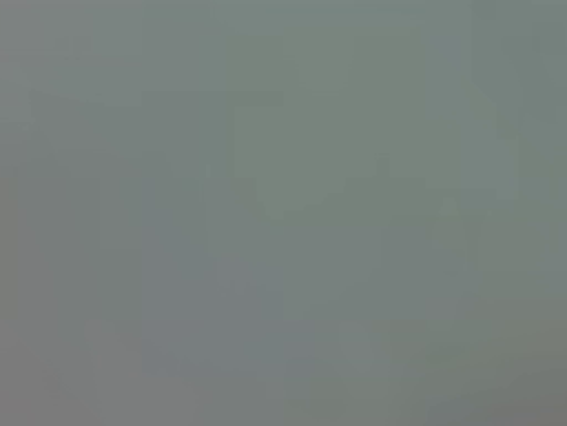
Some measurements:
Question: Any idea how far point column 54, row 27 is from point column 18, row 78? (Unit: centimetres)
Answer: Straight line: 2cm.

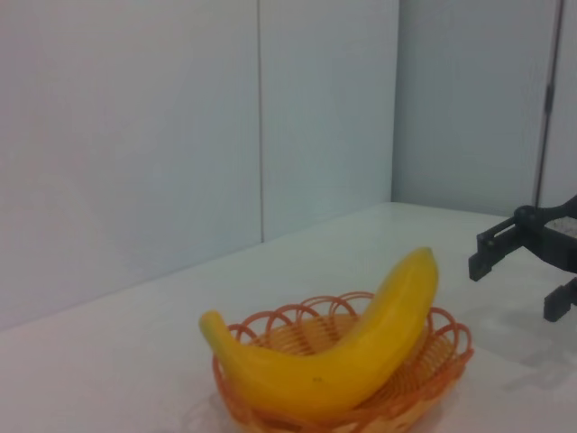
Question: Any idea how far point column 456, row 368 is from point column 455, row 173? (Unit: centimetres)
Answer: Straight line: 62cm.

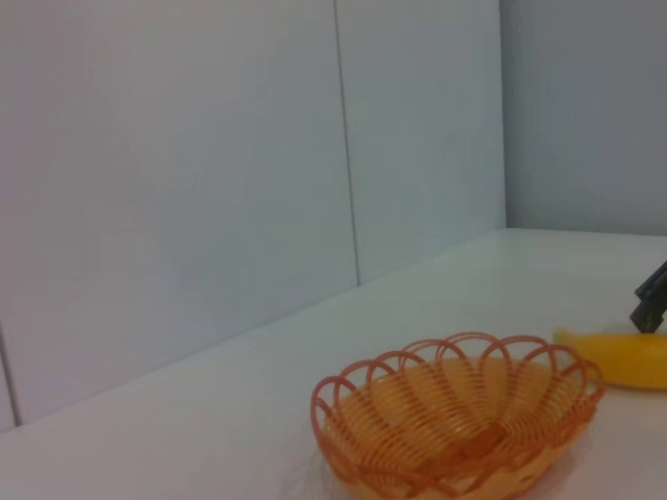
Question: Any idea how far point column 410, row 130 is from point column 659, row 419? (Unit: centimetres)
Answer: Straight line: 46cm.

